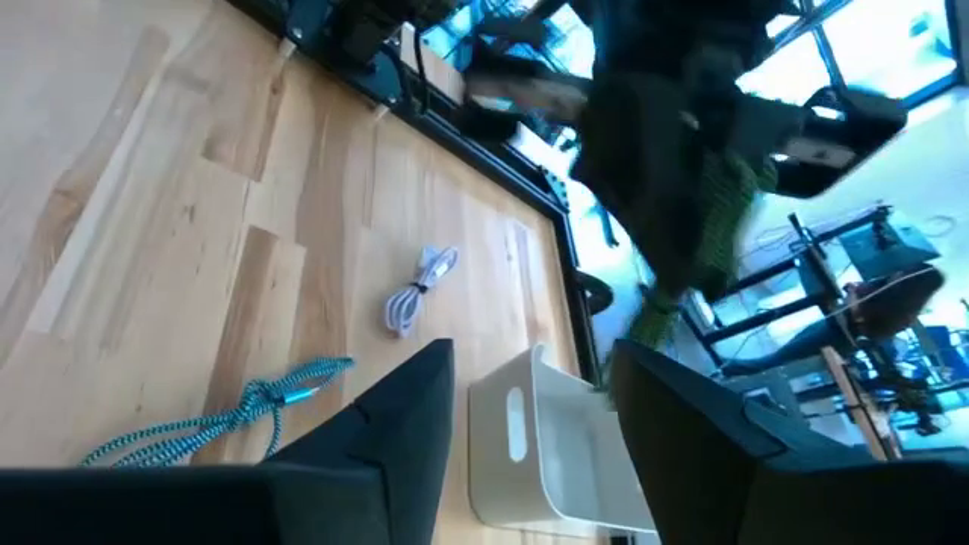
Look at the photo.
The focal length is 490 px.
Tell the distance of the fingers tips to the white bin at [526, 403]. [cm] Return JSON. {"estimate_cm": 28.5}
